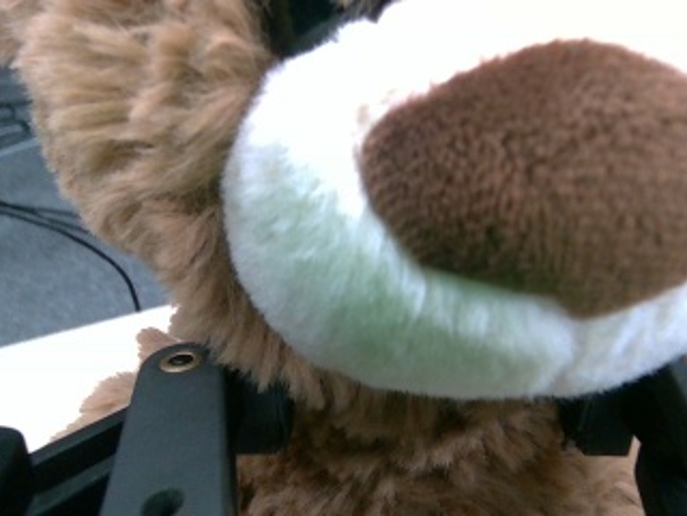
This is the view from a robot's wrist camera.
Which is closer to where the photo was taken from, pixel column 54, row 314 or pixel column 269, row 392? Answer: Pixel column 269, row 392.
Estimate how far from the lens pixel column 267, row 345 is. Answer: ~0.07 metres.
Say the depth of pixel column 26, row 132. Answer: ~1.84 metres.
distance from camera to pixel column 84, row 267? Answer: ~1.35 metres.
